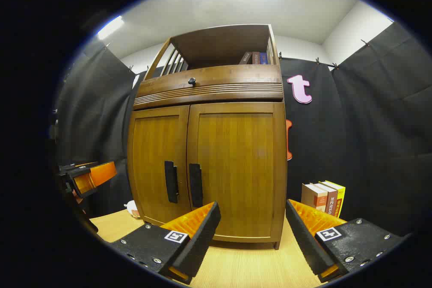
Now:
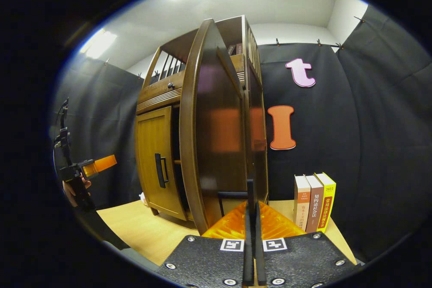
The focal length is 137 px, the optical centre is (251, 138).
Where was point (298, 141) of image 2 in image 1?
[294, 153]
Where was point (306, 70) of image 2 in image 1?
[305, 87]
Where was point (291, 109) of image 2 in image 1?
[290, 123]
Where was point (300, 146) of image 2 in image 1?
[296, 157]
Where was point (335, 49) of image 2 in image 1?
[330, 69]
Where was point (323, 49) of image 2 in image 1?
[320, 68]
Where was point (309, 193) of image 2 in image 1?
[326, 197]
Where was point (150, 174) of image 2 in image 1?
[149, 184]
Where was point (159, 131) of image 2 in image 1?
[168, 132]
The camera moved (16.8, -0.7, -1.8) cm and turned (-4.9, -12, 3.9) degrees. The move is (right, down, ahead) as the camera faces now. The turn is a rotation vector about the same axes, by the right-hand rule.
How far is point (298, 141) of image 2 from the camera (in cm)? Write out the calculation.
Same point in image 1: (294, 153)
Lens distortion: small
Corrected for the turn = (294, 153) rotated by (4.9, 12, -3.9) degrees = (329, 138)
Disparity in x = 329 − 298 = 31 px
Pixels from centre = 329 − 251 = 78 px
Depth = (focal length × move right − pixels from centre × move ahead) / disparity = (137 × 16.8 − 78 × (-1.8)) / 31 = (2301.6 − (-140.4)) / 31 = 2442 / 31 = 78.8 cm
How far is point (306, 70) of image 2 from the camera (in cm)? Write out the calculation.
Same point in image 1: (305, 87)
Lens distortion: too large to triangulate
Estimated depth ≈ 79.1 cm
